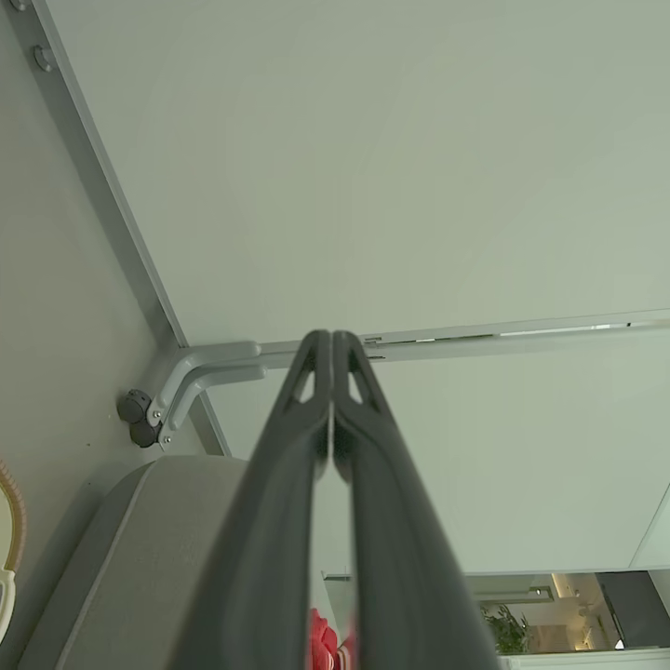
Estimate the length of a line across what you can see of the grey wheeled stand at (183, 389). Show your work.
Actual size ≈ 29.1 cm
Endpoints: (129, 428), (252, 342)
Size in the image = √((252 − 129)² + (428 − 342)²) = 150 px
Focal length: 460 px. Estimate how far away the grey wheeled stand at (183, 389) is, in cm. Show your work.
Depth = focal length × actual size / size in the image = 460 × 29.1 / 150 = 89.2 cm
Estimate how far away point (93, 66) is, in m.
0.669
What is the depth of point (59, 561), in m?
0.668
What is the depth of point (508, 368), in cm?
95.6
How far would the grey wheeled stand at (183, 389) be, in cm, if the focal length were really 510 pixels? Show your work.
Depth = focal length × actual size / size in the image = 510 × 29.1 / 150 = 98.9 cm
